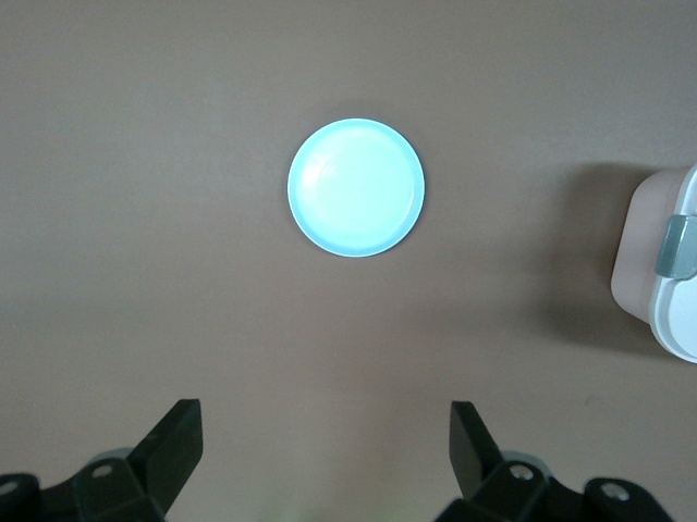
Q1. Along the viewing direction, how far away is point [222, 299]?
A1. Approximately 627 millimetres

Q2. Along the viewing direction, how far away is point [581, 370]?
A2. Approximately 611 millimetres

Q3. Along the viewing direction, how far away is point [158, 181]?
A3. Approximately 606 millimetres

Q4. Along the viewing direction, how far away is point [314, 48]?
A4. Approximately 567 millimetres

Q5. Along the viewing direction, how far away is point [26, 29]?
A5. Approximately 586 millimetres

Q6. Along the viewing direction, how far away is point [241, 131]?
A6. Approximately 589 millimetres

